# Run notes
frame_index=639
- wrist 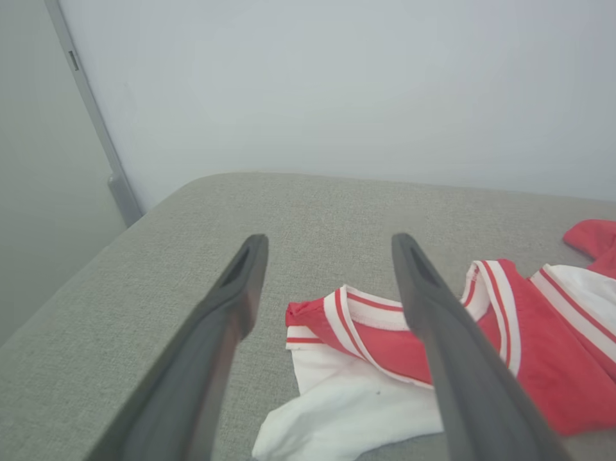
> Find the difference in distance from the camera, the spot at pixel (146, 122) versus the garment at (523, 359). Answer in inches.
21.7
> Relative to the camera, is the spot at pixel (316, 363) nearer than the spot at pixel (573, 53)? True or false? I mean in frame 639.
True
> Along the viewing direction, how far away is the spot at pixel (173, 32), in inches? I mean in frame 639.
23.5
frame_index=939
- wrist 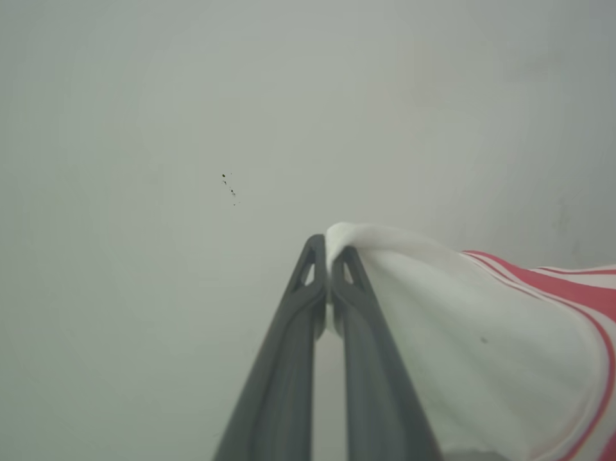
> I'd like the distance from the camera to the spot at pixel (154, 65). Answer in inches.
17.9
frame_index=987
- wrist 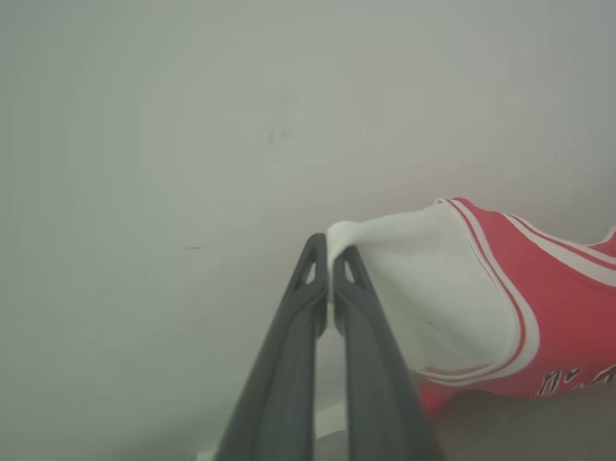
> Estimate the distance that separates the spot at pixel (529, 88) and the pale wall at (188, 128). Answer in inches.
13.1
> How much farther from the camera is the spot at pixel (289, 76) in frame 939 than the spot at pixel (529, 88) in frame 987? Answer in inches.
7.7
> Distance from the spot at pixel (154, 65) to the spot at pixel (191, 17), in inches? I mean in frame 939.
3.6
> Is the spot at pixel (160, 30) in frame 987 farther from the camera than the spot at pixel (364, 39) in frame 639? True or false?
False
